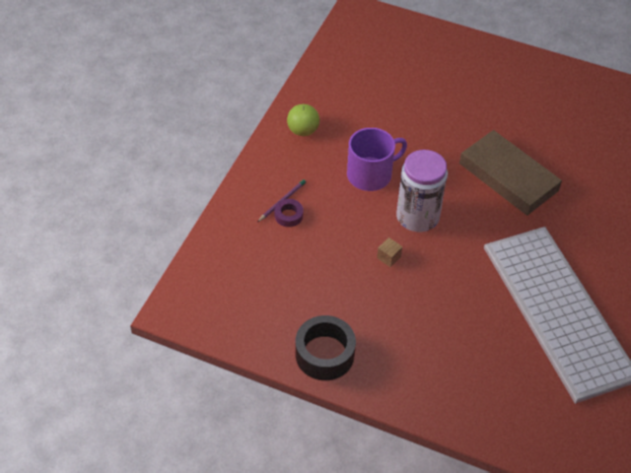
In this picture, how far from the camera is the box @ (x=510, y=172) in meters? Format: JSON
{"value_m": 2.1}

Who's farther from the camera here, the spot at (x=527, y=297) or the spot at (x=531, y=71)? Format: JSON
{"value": "spot at (x=531, y=71)"}

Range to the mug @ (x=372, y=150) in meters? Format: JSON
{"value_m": 2.2}

